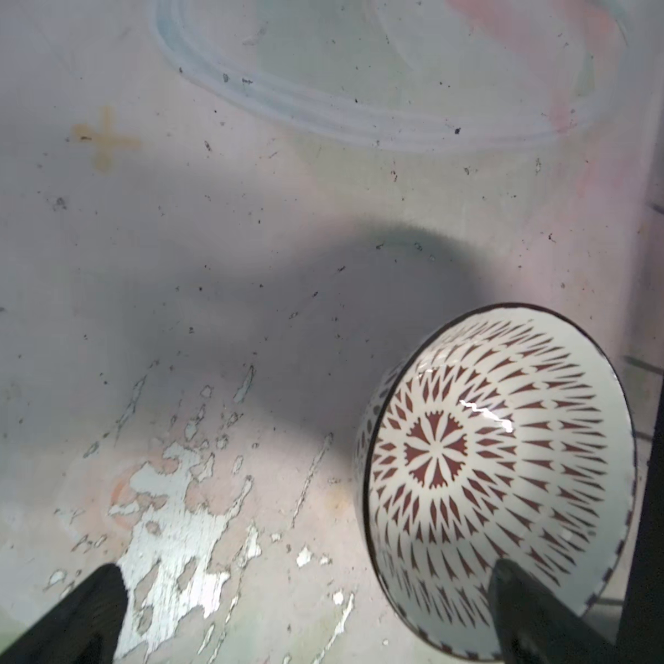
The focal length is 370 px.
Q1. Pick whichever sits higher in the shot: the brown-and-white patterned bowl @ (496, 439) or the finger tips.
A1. The brown-and-white patterned bowl @ (496, 439) is higher in the shot.

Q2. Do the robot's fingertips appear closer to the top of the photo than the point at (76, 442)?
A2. No.

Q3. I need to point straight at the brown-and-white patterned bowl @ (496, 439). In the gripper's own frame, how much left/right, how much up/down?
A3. Shift 92 mm right and 21 mm down.

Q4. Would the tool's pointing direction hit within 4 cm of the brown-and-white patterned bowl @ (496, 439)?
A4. no

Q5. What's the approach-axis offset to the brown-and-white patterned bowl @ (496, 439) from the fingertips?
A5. Around 79 mm to go.

